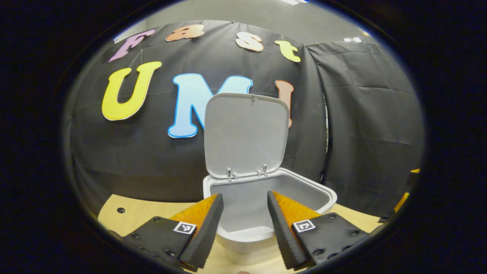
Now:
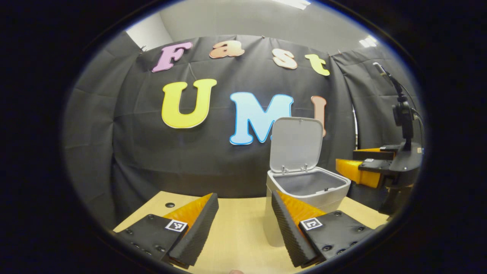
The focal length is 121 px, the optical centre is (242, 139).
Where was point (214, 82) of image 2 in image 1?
[159, 64]
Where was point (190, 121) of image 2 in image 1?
[126, 110]
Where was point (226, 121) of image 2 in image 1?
[166, 109]
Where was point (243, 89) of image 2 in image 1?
[191, 71]
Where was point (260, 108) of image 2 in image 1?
[208, 91]
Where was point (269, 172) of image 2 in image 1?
[207, 178]
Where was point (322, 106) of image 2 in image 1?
[288, 93]
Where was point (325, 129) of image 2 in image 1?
[291, 118]
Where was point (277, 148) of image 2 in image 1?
[217, 141]
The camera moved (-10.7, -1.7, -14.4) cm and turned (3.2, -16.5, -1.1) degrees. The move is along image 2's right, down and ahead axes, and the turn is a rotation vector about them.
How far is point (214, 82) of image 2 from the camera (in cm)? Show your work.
In image 1: (159, 64)
Lens distortion: too large to triangulate
Estimated depth: about 69.0 cm
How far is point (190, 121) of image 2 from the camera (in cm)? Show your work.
In image 1: (126, 110)
Lens distortion: too large to triangulate
Estimated depth: about 65.8 cm
